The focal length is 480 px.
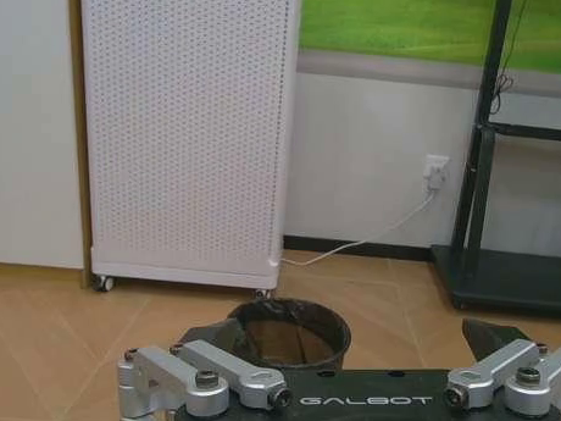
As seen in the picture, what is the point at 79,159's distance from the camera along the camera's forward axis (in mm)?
1413

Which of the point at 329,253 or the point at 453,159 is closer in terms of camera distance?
the point at 453,159

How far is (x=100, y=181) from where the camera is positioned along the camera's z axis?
1.432 meters

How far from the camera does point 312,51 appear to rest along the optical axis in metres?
1.739

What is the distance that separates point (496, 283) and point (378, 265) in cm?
46.3

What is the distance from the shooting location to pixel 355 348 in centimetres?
130.2

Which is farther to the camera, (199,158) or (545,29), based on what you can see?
(545,29)

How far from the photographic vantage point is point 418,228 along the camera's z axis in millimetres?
1902

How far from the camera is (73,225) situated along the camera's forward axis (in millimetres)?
1466

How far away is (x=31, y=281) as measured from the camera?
156.1cm

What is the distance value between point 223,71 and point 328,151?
2.123ft

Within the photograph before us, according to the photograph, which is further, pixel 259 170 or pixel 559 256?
pixel 559 256

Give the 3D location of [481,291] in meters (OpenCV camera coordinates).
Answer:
(0.657, 0.264, 1.511)

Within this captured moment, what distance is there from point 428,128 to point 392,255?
1.740ft

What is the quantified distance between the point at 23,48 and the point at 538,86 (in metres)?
1.664

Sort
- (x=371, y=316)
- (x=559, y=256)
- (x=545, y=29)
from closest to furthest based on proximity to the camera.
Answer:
(x=371, y=316), (x=545, y=29), (x=559, y=256)

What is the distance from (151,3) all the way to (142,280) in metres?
0.844

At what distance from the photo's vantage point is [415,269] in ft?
6.085

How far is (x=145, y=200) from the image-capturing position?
4.719 feet

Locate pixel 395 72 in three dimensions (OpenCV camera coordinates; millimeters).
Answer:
(423, -504, 1731)

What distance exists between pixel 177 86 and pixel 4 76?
45.6 cm

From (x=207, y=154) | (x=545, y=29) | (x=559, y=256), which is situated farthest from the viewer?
(x=559, y=256)

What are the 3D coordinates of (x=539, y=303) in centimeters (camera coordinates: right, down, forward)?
(82.9, 29.7, 145.6)
